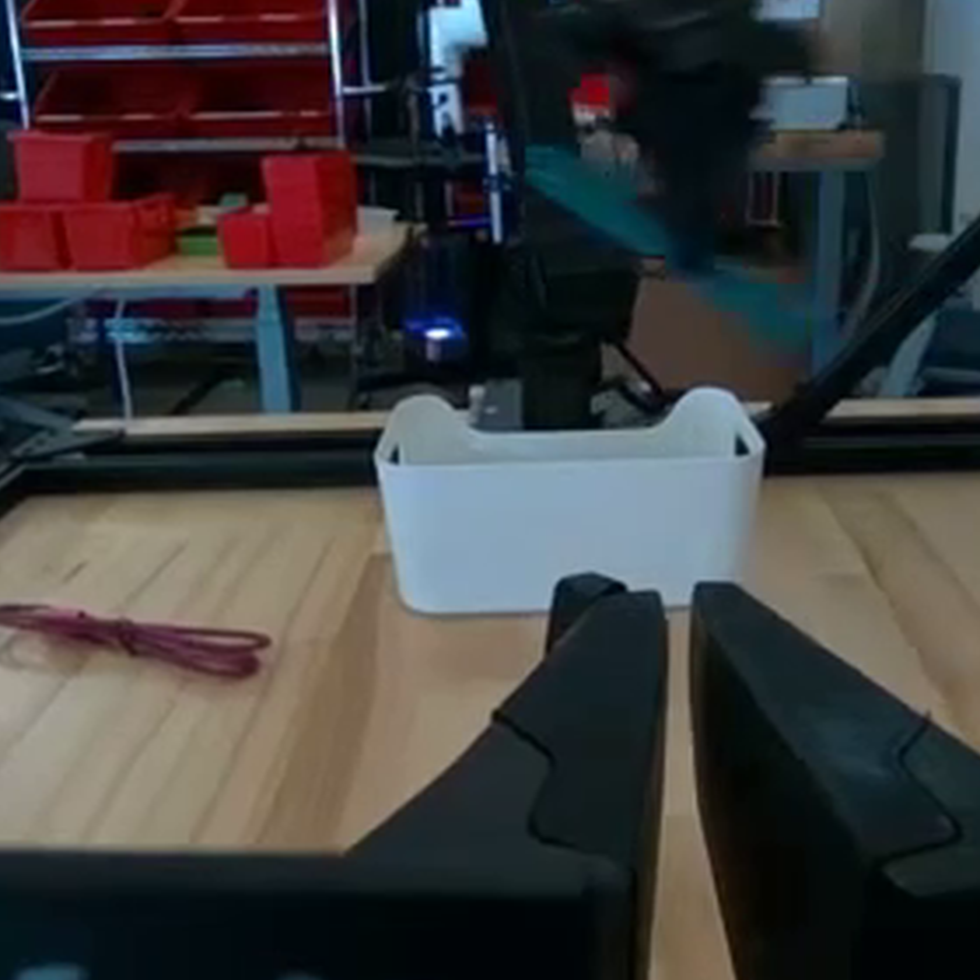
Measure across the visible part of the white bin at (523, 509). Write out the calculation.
Actual size ≈ 18.2 cm
Edge pixels: (384, 506), (755, 497)
Size in pixels = sqrt((755 - 384)^2 + (506 - 497)^2) = 371 px
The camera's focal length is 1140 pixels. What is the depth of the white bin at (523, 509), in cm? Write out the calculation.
Distance from the camera = focal length * actual size / size in pixels = 1140 * 18.2 / 371 = 55.9 cm
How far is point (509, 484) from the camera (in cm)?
54.4
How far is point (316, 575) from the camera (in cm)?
62.6
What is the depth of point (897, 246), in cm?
272.7
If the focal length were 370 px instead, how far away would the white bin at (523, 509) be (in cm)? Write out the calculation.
Distance from the camera = focal length * actual size / size in pixels = 370 * 18.2 / 371 = 18.2 cm
